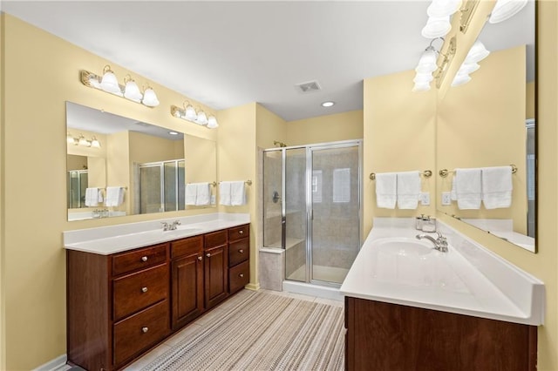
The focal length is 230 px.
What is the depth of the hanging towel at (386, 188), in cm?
221.7
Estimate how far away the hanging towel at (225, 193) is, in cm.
308.4
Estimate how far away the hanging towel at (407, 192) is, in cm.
213.5
